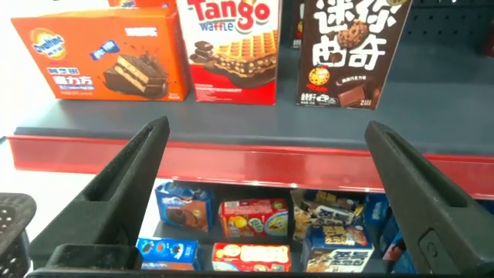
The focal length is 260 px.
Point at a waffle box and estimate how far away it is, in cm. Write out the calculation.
Position in the image: (234, 50)
Opposite edges: (186, 52), (278, 52)
Size in pixels = 278 − 186 = 92 px
True size ≈ 9.7 cm
Distance from the camera = focal length × true size / size in pixels = 260 × 9.7 / 92 = 27.4 cm
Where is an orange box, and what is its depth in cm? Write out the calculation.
Position in the image: (104, 53)
Opposite edges: (32, 56), (179, 54)
Size in pixels = √((179 − 32)² + (56 − 54)²) = 147 px
True size ≈ 17.0 cm
Distance from the camera = focal length × true size / size in pixels = 260 × 17.0 / 147 = 30.1 cm
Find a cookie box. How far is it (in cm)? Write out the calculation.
Position in the image: (351, 50)
Opposite edges: (300, 49), (394, 55)
Size in pixels = √((394 − 300)² + (55 − 49)²) = 94 px
True size ≈ 9.2 cm
Distance from the camera = focal length × true size / size in pixels = 260 × 9.2 / 94 = 25.4 cm
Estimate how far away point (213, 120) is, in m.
0.28
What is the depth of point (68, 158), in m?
0.28
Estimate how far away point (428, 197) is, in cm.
8.4
